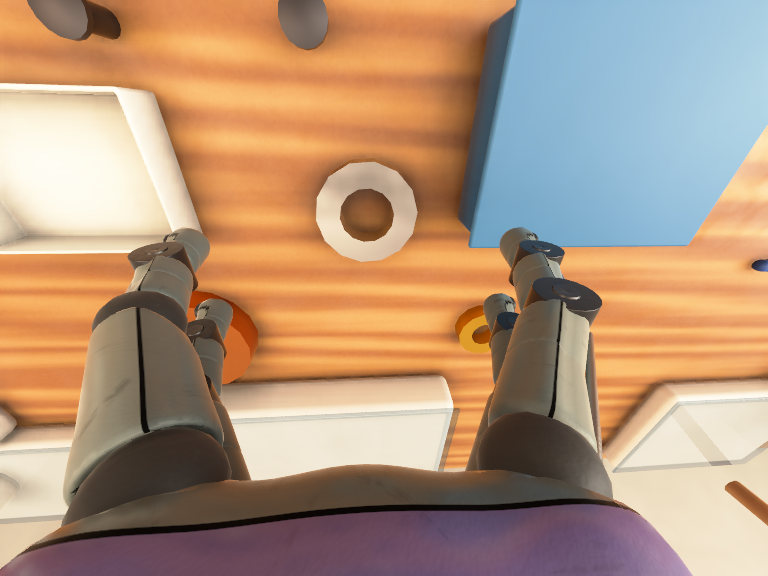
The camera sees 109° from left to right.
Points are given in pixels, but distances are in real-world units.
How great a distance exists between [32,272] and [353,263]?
0.304 metres

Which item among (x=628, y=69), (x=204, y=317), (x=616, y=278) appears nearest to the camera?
(x=204, y=317)

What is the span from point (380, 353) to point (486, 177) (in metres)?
0.238

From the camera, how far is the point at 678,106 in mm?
174

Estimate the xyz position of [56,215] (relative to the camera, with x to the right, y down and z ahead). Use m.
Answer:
(-0.278, -0.061, 0.232)

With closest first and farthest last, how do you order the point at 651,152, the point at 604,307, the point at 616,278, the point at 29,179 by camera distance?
the point at 651,152, the point at 29,179, the point at 616,278, the point at 604,307

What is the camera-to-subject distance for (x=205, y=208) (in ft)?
0.788

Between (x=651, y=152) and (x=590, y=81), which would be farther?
(x=651, y=152)

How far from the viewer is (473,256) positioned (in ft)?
0.930

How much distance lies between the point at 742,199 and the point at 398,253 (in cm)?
34.4

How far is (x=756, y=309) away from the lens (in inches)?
13.89

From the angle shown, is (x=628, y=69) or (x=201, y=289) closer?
(x=628, y=69)

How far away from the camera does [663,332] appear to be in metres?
0.364

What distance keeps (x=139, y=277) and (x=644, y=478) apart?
6.038 feet

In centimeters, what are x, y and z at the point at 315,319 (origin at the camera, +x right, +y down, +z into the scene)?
(-7.8, 3.6, 31.3)

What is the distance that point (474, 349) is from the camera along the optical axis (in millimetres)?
331

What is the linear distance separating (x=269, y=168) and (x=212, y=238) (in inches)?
3.47

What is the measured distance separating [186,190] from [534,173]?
272 mm

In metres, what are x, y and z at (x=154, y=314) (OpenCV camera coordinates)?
(-0.055, 0.006, 0.065)

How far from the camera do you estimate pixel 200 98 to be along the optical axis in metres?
0.199

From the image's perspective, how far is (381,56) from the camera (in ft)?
0.635

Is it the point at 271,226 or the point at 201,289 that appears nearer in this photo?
the point at 271,226

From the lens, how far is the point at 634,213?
0.211 metres
